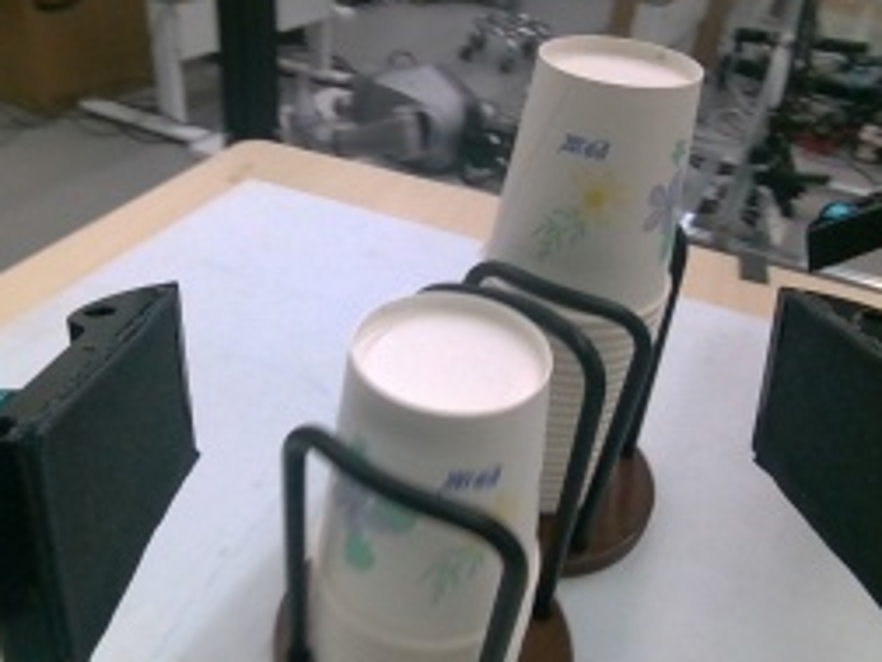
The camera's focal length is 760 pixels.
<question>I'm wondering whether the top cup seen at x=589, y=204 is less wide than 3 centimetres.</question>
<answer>no</answer>
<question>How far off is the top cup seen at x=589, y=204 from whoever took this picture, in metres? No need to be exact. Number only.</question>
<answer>0.24</answer>
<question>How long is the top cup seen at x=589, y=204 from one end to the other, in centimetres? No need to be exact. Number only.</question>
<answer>9</answer>
